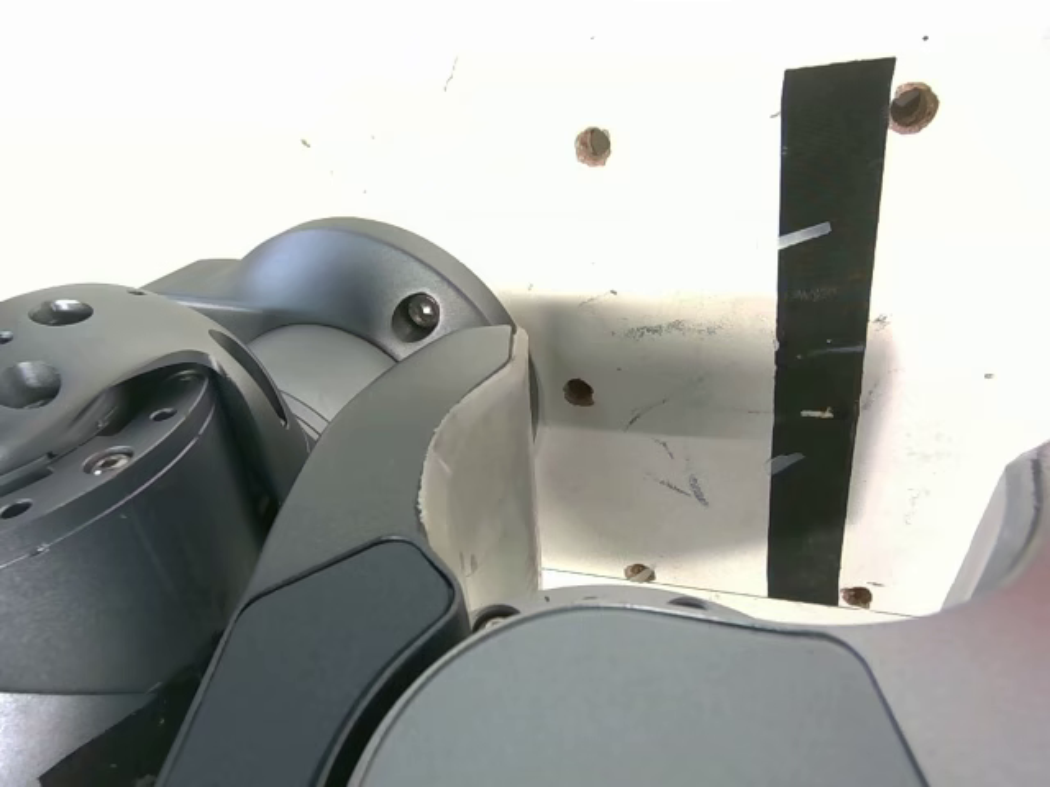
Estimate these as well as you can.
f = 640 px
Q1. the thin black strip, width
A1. It measures about 2.0 cm.

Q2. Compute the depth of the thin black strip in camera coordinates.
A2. The camera is 15.4 cm from the thin black strip.

